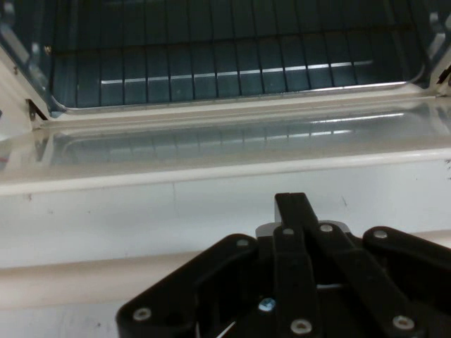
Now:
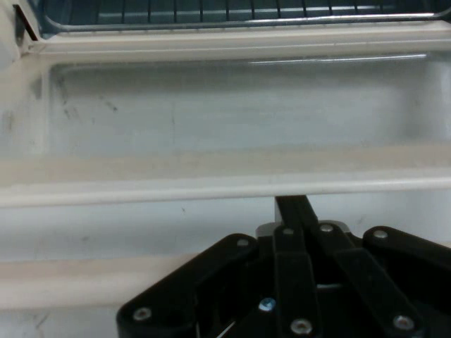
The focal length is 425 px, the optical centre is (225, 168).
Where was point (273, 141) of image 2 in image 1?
[259, 203]
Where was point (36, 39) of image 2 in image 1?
[46, 119]
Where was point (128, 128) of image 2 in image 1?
[131, 192]
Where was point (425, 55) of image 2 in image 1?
[396, 114]
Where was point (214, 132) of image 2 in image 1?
[207, 194]
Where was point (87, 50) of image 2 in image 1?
[92, 125]
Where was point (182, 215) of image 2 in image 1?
hidden
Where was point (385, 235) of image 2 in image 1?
on the gripper
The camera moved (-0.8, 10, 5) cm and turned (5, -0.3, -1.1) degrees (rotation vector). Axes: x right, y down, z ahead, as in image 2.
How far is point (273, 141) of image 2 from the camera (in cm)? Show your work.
In image 1: (259, 203)
Lens distortion: small
Without the rotation = (259, 203) rotated by (-5, 0.3, 1.1) degrees = (261, 241)
Disparity in y = 241 - 141 = 100 px
Pixels from centre = 241 - 168 = 73 px
Depth = (focal length * move down - pixels from centre * move ahead) / disparity = (425 * 10 - 73 * 5) / 100 = (4250 - 365) / 100 = 3885 / 100 = 38.9 cm
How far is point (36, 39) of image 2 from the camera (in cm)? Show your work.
In image 1: (46, 119)
Lens distortion: small
Without the rotation = (46, 119) rotated by (-5, 0.3, 1.1) degrees = (50, 153)
Disparity in y = 153 - 39 = 114 px
Pixels from centre = 153 - 168 = -15 px
Depth = (focal length * move down - pixels from centre * move ahead) / disparity = (425 * 10 - (-15) * 5) / 114 = (4250 - (-75)) / 114 = 4325 / 114 = 37.9 cm
